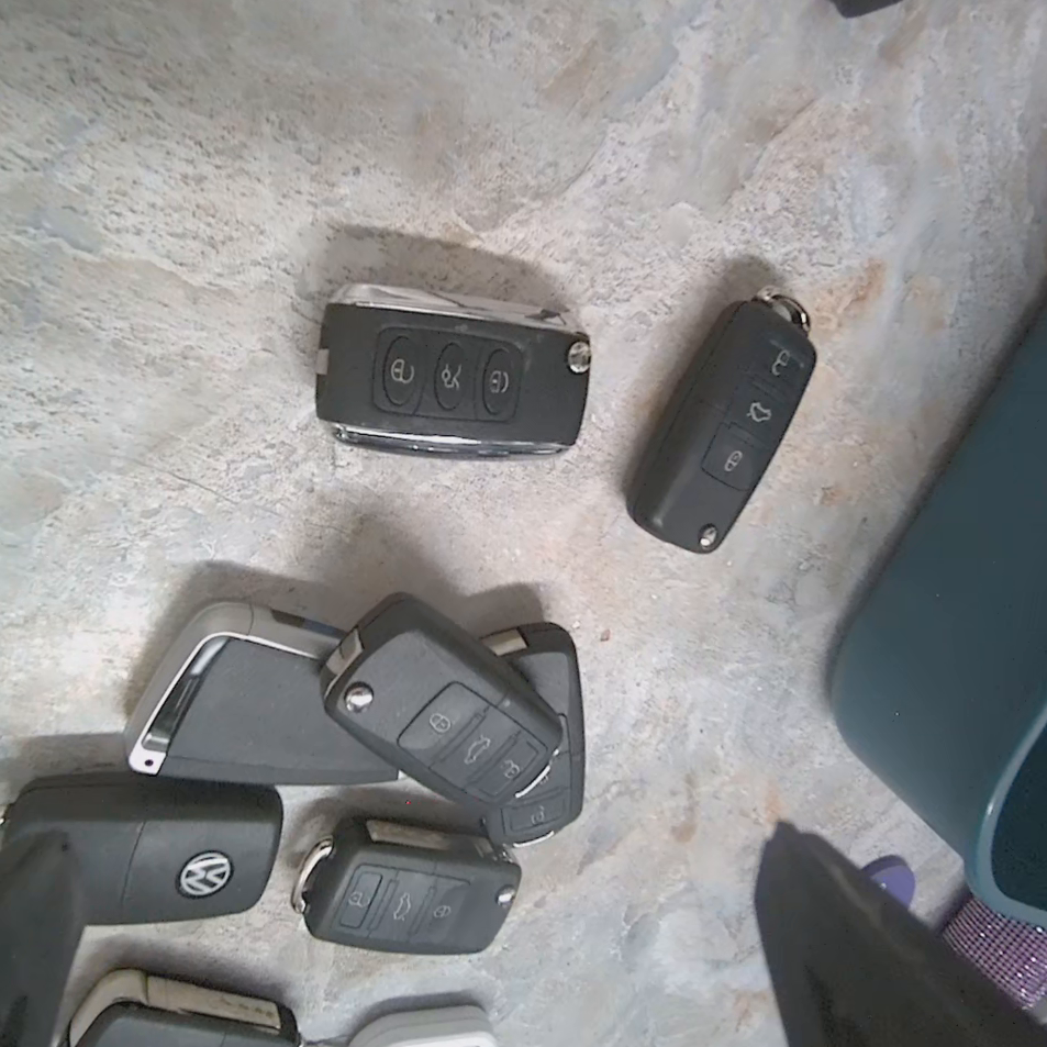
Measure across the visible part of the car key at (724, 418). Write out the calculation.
Actual size ~ 3.2 cm
Opposite edges: (675, 393), (778, 445)
Apparent size = sqrt((778 - 675)**2 + (445 - 393)**2) = 115 px
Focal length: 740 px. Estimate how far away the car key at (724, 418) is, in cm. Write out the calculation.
Distance = focal length * actual size / apparent size = 740 * 3.2 / 115 = 20.6 cm
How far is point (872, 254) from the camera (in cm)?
21.3
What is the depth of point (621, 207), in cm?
18.1
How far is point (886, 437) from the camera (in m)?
0.238
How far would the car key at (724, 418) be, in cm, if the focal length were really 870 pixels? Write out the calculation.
Distance = focal length * actual size / apparent size = 870 * 3.2 / 115 = 24.2 cm
